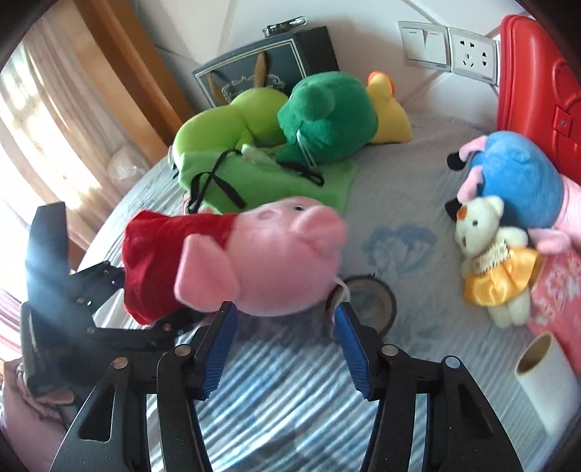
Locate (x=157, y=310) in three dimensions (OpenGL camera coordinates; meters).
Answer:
(-0.094, -0.046, -0.139)

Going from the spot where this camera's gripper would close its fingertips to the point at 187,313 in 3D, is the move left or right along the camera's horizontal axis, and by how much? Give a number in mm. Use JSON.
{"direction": "left", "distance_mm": 72}

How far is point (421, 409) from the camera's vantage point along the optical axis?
0.110 meters

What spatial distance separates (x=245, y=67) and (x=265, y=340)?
16.58 inches

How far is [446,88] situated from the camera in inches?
9.08

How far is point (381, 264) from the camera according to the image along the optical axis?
0.187 meters

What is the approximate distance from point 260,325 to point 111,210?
4.855 feet

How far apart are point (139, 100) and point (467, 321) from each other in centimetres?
89.0

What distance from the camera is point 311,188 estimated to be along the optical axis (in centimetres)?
22.1

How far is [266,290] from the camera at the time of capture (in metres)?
0.137

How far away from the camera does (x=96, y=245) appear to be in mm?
442

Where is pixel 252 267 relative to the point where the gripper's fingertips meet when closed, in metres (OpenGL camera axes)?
(-0.022, 0.025, -0.005)

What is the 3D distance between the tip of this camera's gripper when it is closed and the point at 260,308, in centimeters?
2.3

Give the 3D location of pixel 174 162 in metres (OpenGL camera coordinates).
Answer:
(-0.178, 0.134, -0.304)

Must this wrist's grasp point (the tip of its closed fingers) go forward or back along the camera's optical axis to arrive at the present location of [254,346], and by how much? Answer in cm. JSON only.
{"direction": "forward", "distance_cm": 5.4}

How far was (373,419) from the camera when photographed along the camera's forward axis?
0.119 metres

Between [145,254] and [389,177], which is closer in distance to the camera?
[145,254]

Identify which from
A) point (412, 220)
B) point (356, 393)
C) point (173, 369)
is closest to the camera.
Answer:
point (173, 369)

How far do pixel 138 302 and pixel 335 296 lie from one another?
0.151 meters

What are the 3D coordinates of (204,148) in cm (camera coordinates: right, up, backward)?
(-11.0, 13.3, -26.6)

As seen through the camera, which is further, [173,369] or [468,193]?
[468,193]

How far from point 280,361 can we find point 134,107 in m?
0.823

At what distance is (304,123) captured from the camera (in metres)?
0.198

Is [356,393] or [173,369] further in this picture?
[356,393]

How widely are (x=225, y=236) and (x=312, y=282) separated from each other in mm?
63

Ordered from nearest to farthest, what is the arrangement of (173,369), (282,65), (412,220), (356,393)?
(173,369)
(356,393)
(412,220)
(282,65)

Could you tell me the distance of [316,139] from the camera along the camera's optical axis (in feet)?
0.694
